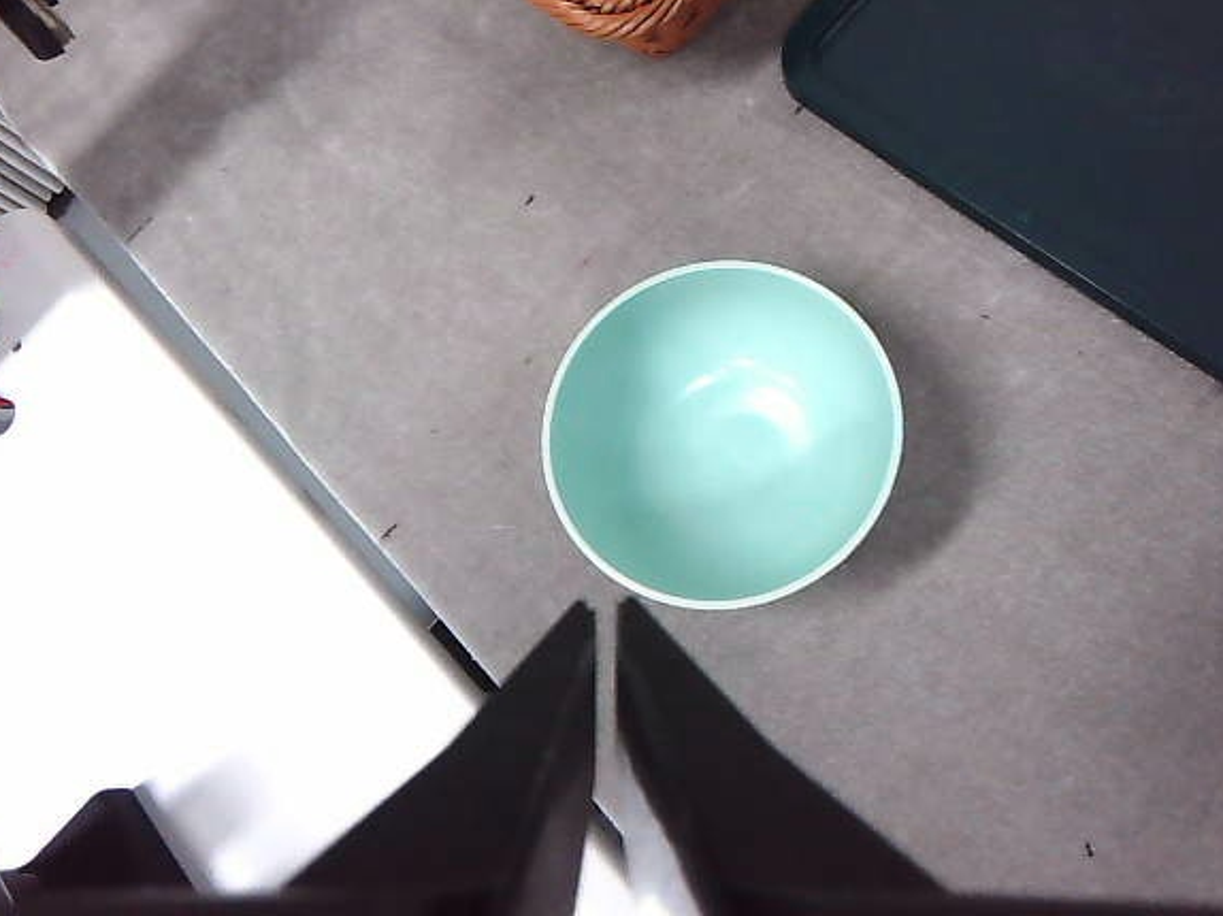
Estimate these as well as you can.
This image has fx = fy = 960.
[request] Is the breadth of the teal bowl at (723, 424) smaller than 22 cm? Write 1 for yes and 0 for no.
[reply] 1
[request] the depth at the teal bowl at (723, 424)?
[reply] Somewhere near 37.3 cm.
